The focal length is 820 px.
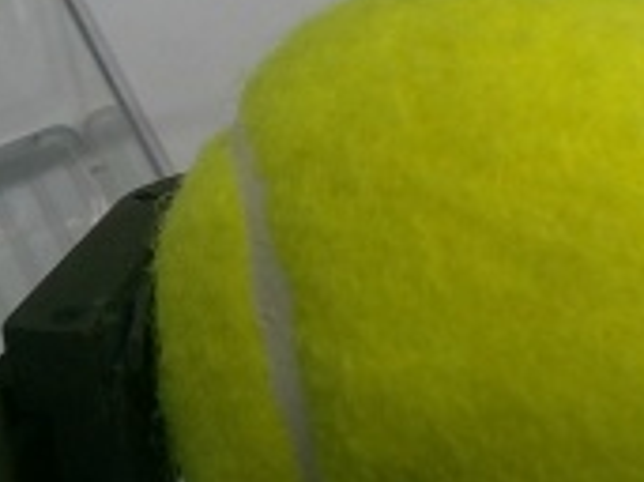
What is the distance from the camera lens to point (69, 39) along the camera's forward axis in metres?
0.240

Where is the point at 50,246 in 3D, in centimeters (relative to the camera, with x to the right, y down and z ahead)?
(-6.9, 0.1, 21.9)

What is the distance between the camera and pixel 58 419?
2.98 inches

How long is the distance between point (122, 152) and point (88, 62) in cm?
3.0

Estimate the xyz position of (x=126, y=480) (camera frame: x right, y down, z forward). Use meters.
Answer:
(-0.017, 0.022, 0.077)

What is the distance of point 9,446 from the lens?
0.232 feet

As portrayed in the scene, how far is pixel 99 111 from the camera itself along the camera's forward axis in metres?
0.234

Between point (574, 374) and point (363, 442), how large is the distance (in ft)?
0.045

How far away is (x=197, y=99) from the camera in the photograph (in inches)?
9.39

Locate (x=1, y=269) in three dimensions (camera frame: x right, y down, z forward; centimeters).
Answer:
(-8.0, 0.7, 21.6)

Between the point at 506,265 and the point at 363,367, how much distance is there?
0.011 m

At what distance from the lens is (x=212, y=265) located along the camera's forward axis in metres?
0.058

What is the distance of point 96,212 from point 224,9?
0.243 ft

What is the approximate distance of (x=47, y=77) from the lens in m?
0.236

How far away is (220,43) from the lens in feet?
0.806

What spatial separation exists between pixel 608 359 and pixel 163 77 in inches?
8.24

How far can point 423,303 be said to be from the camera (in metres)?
0.050

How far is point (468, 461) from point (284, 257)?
0.017 metres
